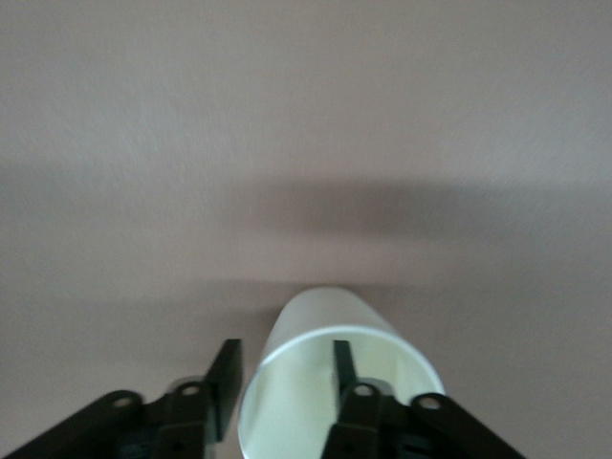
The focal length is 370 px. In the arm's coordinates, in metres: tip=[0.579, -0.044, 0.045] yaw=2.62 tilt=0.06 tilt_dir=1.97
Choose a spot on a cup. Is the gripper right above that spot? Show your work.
Cup: pixel (288, 415)
Going straight down, the gripper lands at: (287, 329)
Error right in the picture ≈ 0.000 m
Error up in the picture ≈ -0.023 m
Picture right, in the arm's axes = (cos(yaw), sin(yaw)) = (cos(2.62), sin(2.62)) = (-0.867, 0.498)
Picture up, in the arm's axes = (-sin(yaw), cos(yaw)) = (-0.498, -0.867)
Move = error right × picture right + error up × picture up = 0.000 × (-0.867, 0.498) + (-0.023) × (-0.498, -0.867) = (0.011, 0.020) m
Goal = tip + move = (0.579, -0.044) + (0.011, 0.020) = (0.590, -0.024) m
Length of the move = √(0.011² + 0.020²) = 0.023 m
Lined up (within 0.02 m)? 0.023 ≥ 0.02, so no
